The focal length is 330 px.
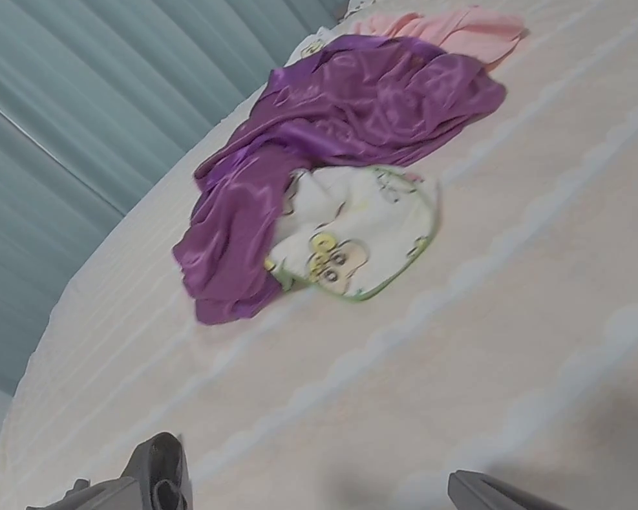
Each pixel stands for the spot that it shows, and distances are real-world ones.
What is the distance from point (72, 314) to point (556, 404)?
3.225ft

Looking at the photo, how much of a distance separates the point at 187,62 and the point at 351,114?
1370 millimetres

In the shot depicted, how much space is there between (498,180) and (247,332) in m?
0.208

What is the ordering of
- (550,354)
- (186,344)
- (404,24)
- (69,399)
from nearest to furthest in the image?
(550,354)
(186,344)
(404,24)
(69,399)

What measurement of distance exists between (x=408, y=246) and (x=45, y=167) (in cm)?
170.8

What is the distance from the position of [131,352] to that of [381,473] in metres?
0.343

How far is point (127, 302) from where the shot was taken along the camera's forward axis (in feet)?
1.579

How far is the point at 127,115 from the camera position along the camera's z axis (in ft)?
4.270

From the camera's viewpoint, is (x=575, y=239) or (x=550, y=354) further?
(x=575, y=239)

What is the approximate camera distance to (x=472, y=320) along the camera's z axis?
6.15 inches

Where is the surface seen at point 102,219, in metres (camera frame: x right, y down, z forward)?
(-1.042, -0.207, 1.448)

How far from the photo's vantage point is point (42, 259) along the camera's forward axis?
1.400 metres

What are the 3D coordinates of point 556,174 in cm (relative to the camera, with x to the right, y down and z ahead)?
(14.4, -5.3, 18.4)

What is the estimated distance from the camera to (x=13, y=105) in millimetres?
1074

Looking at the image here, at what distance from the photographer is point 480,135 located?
0.819 ft

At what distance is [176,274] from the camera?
42.3 centimetres

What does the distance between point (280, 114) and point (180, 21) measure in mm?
1391

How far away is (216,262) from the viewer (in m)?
0.257

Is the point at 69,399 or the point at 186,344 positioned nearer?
the point at 186,344

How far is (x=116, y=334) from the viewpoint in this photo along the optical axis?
0.427 meters

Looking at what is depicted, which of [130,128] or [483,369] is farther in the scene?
[130,128]

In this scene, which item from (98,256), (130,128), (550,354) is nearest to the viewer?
(550,354)

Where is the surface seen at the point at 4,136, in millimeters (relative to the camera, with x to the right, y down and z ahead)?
(-1375, -604, 1108)
